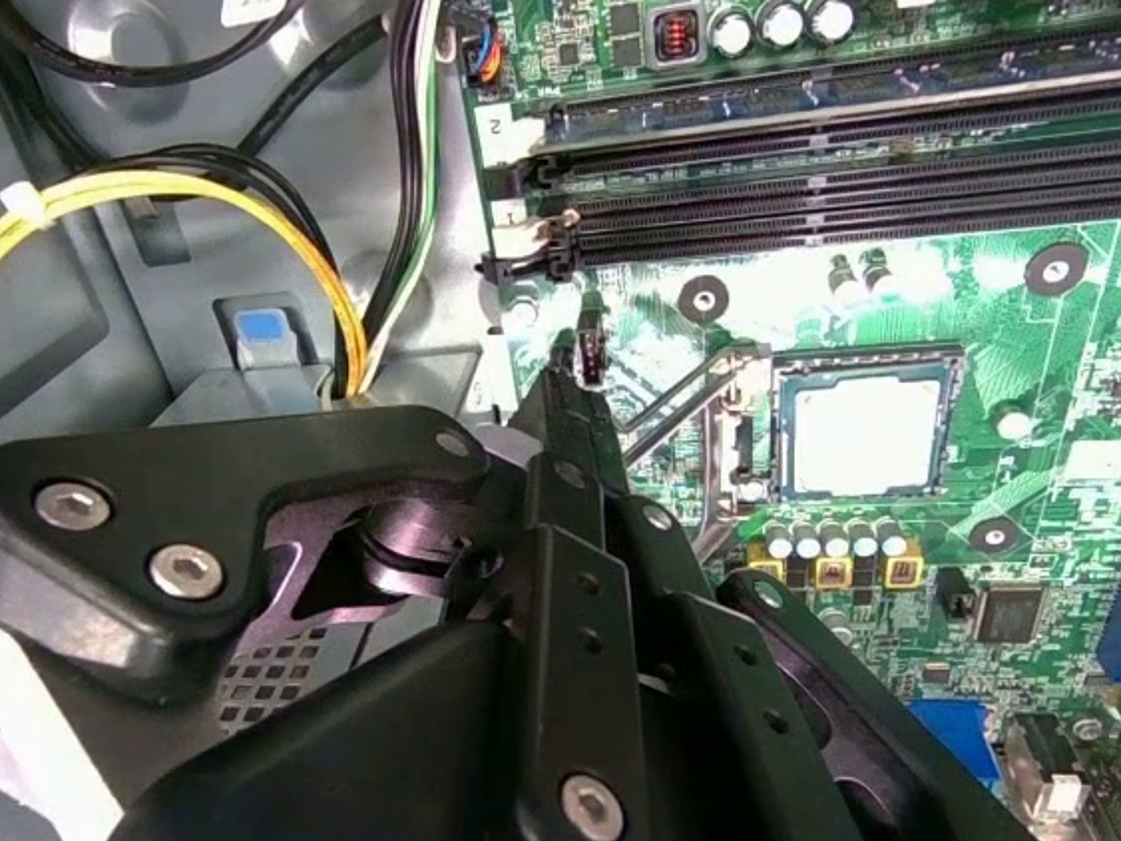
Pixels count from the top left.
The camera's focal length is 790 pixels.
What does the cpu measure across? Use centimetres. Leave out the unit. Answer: 3.9
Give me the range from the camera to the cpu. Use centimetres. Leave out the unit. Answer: 19.3
